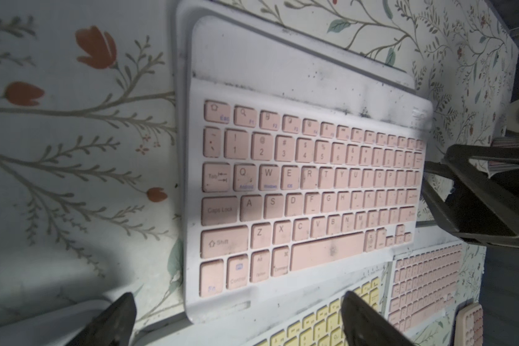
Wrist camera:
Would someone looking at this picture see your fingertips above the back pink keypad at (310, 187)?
No.
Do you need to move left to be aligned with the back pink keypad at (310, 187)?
No.
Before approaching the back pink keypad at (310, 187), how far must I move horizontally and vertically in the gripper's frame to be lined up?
The in-plane displacement from the gripper axis to the back pink keypad at (310, 187) amounts to 5.0 cm right and 2.3 cm up.
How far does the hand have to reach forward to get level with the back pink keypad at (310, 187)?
The back pink keypad at (310, 187) is 6.3 cm ahead.
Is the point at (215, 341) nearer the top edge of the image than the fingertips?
No.
